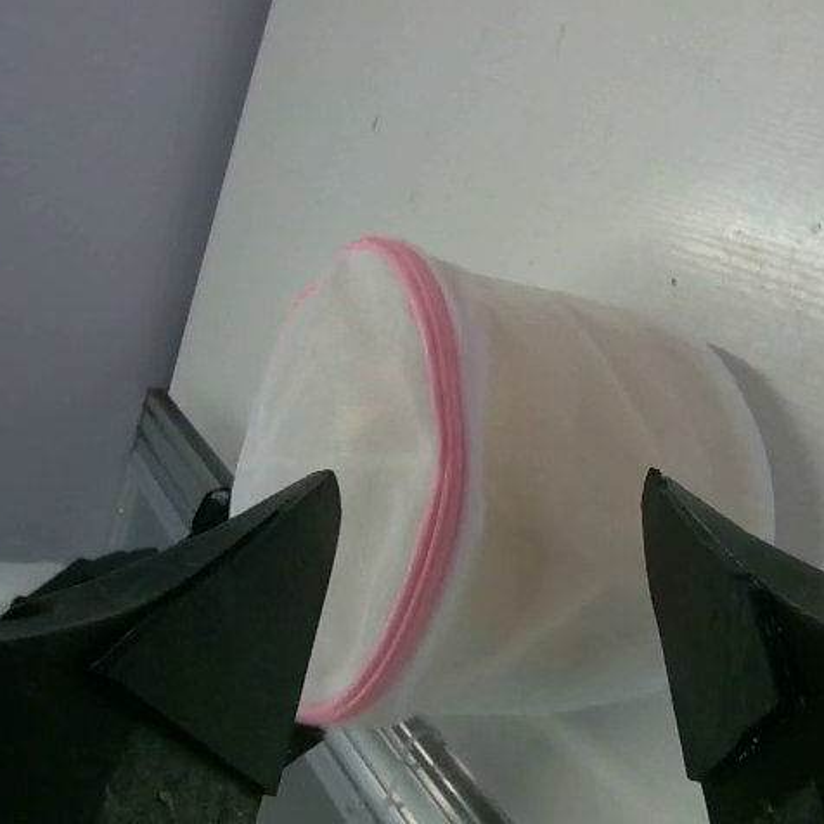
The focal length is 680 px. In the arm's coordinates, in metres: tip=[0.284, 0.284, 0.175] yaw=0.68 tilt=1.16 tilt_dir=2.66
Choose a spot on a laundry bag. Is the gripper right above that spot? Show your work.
Laundry bag: at (489, 418)
Going straight down, the gripper lands at: (786, 490)
Gap right in the picture ≈ -0.021 m
Gap up in the picture ≈ 0.019 m
Picture right, in the arm's axes = (cos(yaw), sin(yaw)) = (cos(0.68), sin(0.68)) = (0.778, 0.629)
Picture up, in the arm's axes = (-sin(yaw), cos(yaw)) = (-0.629, 0.778)
Move = gap right × picture right + gap up × picture up = -0.021 × (0.778, 0.629) + 0.019 × (-0.629, 0.778) = (-0.028, 0.002) m
New position = tip + move = (0.284, 0.284) + (-0.028, 0.002) = (0.256, 0.286) m
Length of the move = √((-0.028)² + 0.002²) = 0.028 m
Lined up (within 0.02 m)? 0.028 ≥ 0.02, so no
